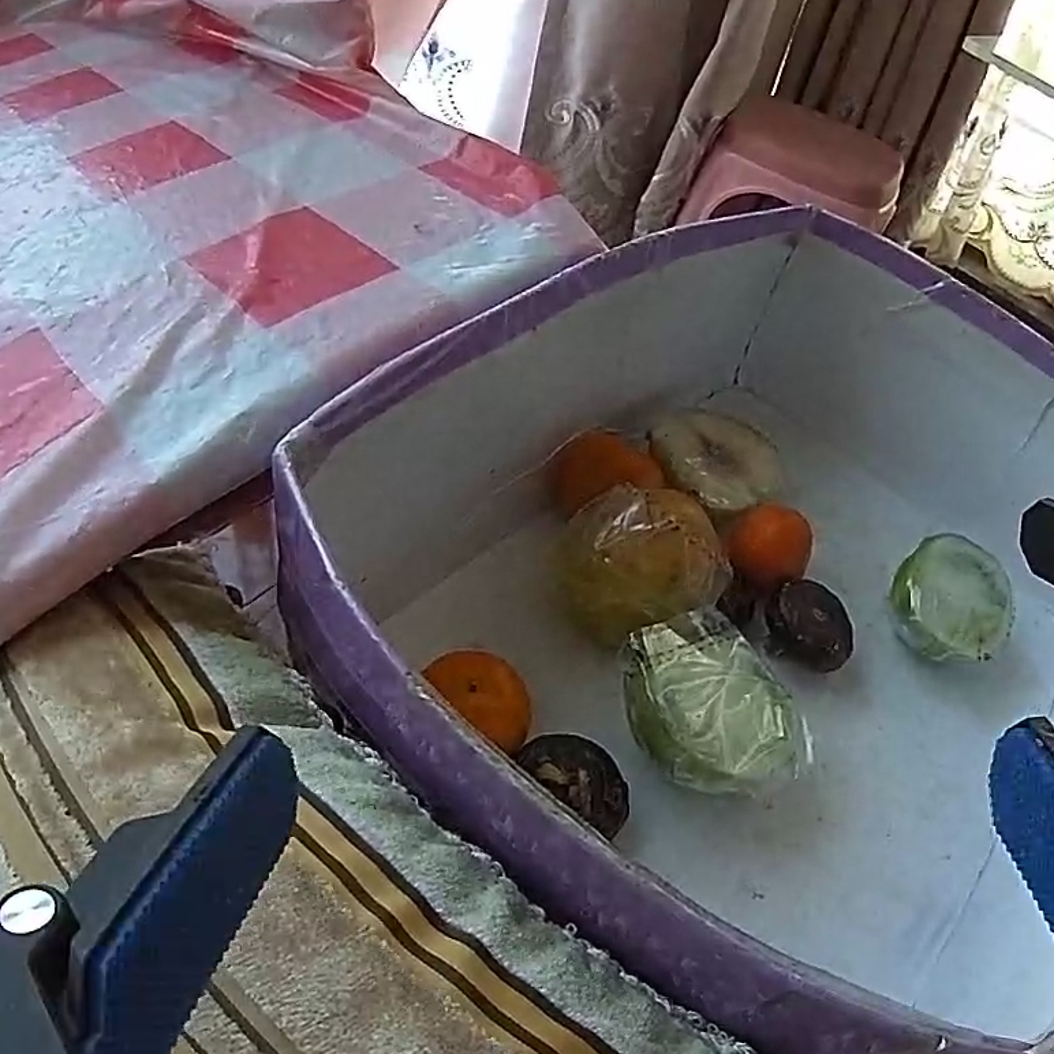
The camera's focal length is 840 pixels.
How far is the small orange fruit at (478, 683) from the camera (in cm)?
27.8
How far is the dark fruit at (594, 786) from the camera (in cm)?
27.5
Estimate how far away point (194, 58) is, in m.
0.37
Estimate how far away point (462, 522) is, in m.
0.32
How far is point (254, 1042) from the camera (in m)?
0.10
